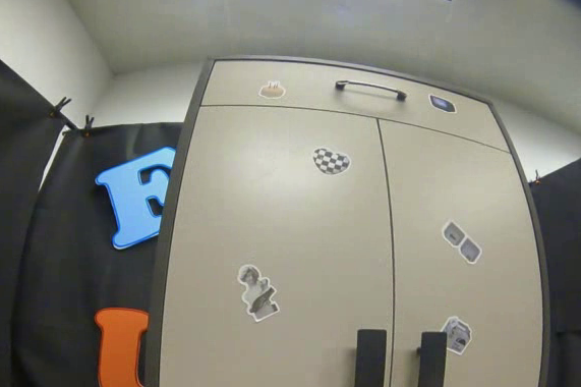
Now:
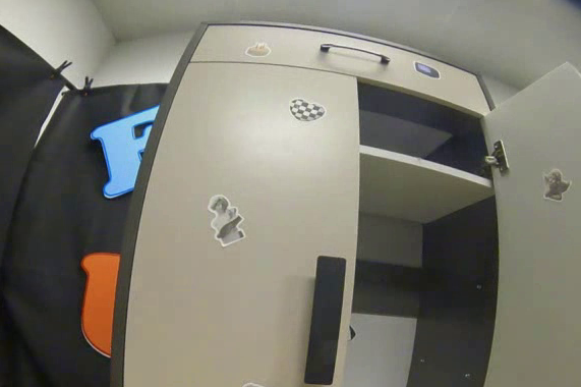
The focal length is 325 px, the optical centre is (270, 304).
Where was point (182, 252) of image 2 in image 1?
[213, 325]
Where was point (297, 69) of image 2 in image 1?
[316, 112]
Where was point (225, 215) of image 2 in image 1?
[256, 287]
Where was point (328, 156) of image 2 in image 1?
[356, 213]
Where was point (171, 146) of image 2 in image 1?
[192, 203]
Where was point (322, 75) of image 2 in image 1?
[341, 119]
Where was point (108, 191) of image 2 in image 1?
[117, 242]
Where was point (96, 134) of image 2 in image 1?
[101, 179]
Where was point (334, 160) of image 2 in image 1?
[363, 218]
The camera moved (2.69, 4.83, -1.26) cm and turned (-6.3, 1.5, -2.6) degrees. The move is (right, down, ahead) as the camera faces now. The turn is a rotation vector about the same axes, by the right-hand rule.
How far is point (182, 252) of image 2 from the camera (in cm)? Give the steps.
In image 1: (213, 325)
Lens distortion: too large to triangulate
Depth by eye ≈ 32.6 cm
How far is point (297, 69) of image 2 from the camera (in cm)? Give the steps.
In image 1: (316, 112)
Lens distortion: too large to triangulate
Depth by eye ≈ 33.7 cm
